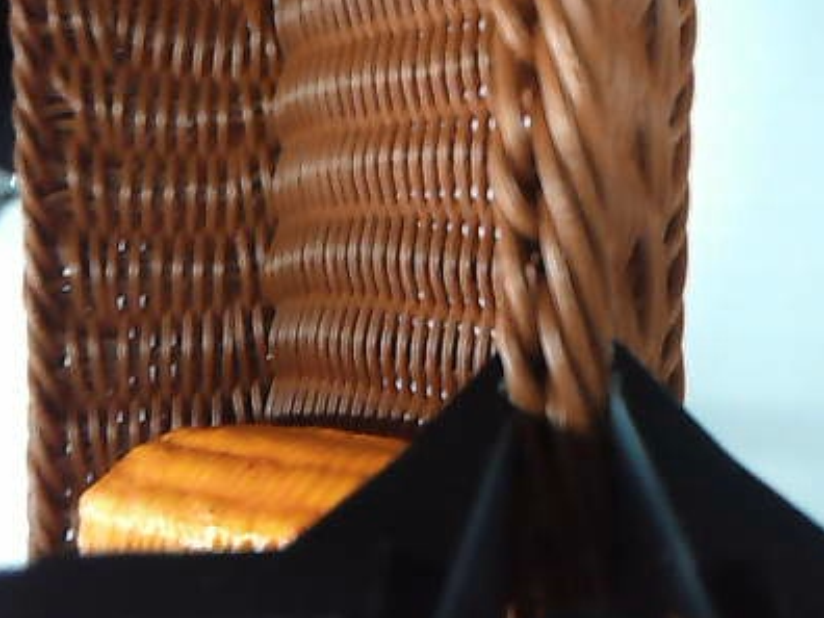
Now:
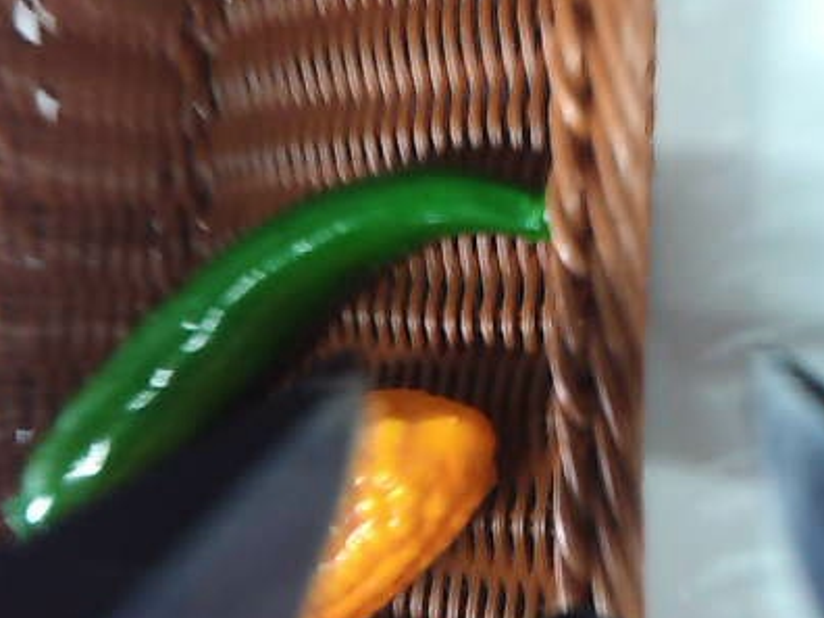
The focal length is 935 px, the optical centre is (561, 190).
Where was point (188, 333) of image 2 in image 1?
hidden
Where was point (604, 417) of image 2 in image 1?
on the gripper
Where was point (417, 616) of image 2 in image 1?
on the gripper
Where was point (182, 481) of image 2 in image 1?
on the gripper
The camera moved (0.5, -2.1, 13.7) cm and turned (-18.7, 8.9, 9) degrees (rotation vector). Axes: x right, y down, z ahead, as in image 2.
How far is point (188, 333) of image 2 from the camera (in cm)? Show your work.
In image 1: hidden, so can't triangulate
Depth by eye ≈ 22.0 cm
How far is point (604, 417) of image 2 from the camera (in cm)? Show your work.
In image 1: it moves with the camera, so can't triangulate
Depth by eye ≈ 10.7 cm
